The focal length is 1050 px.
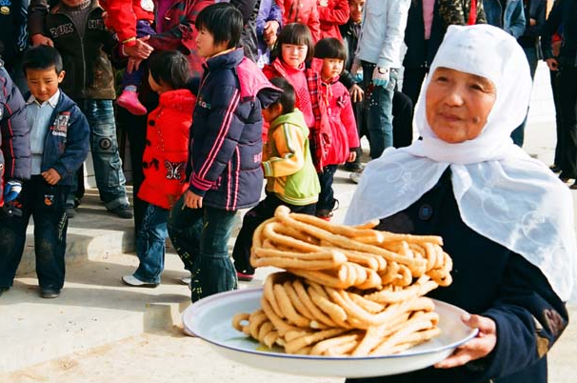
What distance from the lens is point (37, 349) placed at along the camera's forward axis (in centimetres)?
524

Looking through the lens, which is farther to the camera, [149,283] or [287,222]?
[149,283]

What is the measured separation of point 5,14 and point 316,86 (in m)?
2.24

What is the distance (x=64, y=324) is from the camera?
554 centimetres

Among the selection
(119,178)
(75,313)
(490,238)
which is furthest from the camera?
(119,178)

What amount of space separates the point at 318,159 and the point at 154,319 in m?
2.12

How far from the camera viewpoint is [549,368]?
219 inches

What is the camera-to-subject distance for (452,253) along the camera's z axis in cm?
255

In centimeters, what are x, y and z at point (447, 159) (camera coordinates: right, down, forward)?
(39, -8, 261)

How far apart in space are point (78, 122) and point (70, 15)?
4.49ft

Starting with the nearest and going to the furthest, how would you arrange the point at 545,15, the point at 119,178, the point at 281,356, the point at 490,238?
the point at 281,356 → the point at 490,238 → the point at 119,178 → the point at 545,15

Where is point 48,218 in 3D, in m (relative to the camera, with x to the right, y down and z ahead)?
(-1.37, 0.16, 5.96)

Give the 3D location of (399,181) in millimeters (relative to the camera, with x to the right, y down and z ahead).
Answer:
(282, -26, 2684)

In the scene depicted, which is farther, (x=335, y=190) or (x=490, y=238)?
(x=335, y=190)

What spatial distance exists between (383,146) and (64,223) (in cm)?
362

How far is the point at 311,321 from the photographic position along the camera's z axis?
83.6 inches

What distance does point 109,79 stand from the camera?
24.0 ft

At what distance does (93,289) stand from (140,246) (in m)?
0.37

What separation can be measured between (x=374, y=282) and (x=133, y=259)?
16.1 feet

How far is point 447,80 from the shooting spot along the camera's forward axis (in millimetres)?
2536

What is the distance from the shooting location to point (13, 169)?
5.40m

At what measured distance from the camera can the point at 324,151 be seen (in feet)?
24.7

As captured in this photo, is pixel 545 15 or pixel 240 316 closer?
pixel 240 316
